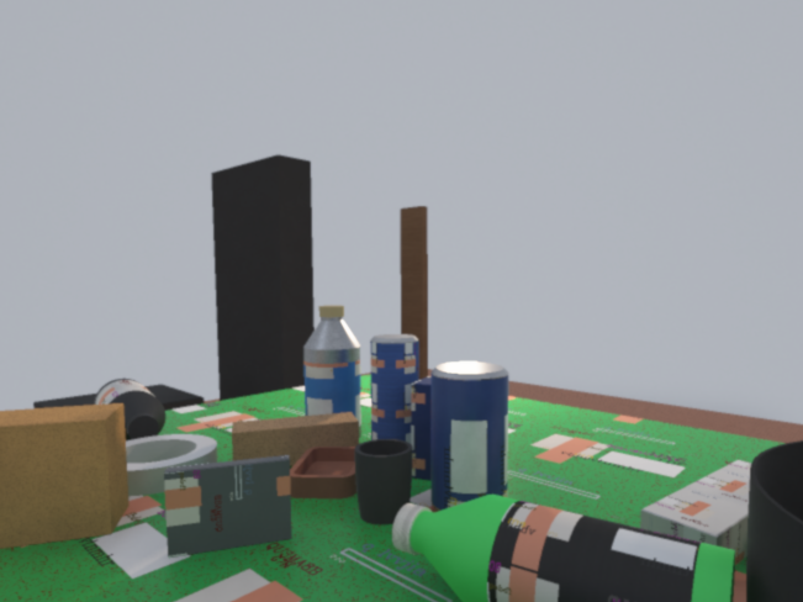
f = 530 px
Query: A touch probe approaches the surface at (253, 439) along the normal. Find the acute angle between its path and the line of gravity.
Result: 90°
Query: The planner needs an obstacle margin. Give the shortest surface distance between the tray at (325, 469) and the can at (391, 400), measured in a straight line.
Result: 2 cm
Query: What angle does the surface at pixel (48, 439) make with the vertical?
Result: 0°
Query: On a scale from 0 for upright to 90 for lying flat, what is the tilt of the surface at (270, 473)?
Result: 0°
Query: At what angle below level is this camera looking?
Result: 2°
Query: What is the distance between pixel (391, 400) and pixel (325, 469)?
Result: 10 cm
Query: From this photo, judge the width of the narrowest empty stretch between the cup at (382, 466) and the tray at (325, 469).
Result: 3 cm
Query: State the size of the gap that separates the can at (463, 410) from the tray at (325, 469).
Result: 7 cm
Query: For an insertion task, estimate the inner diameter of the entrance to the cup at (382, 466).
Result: 4 cm
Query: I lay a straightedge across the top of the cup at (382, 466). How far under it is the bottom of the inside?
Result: 5 cm
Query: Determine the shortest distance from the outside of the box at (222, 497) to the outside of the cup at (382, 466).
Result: 5 cm
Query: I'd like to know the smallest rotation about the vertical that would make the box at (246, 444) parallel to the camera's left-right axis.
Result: 16°
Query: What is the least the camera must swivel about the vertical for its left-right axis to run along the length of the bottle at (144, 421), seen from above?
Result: 57°
